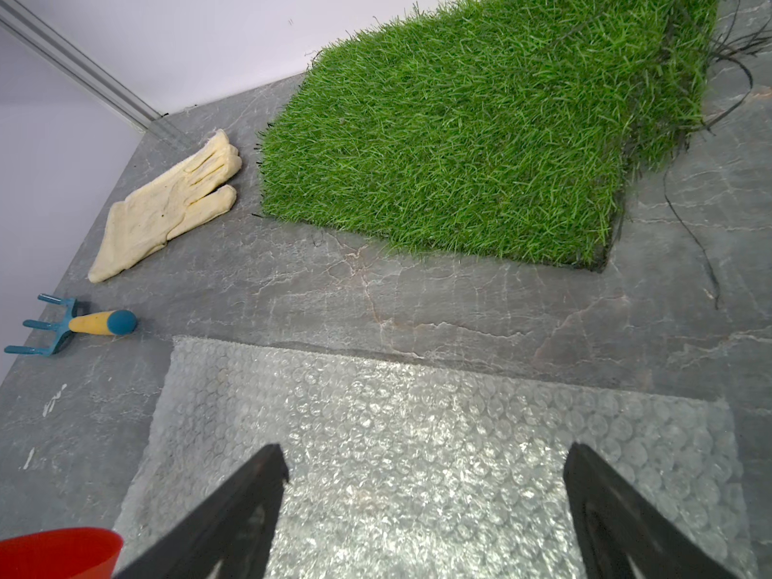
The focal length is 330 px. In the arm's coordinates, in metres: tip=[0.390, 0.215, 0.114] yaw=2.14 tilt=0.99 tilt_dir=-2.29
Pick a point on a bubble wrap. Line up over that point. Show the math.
Bubble wrap: at (407, 425)
Going straight down, the gripper lands at: (494, 463)
Gap right in the image: about -0.051 m
Gap up in the image: about 0.018 m
Image right, in the arm's axes = (cos(yaw), sin(yaw)) = (cos(2.14), sin(2.14)) = (-0.539, 0.842)
Image up, in the arm's axes = (-sin(yaw), cos(yaw)) = (-0.842, -0.539)
Move = gap right * image right + gap up * image up = -0.051 * (-0.539, 0.842) + 0.018 * (-0.842, -0.539) = (0.012, -0.053) m
New position = tip + move = (0.390, 0.215) + (0.012, -0.053) = (0.402, 0.162) m
Length of the move = sqrt(0.012^2 + (-0.053)^2) = 0.054 m
Lined up before moving (within 0.02 m)? 0.054 >= 0.02, so no
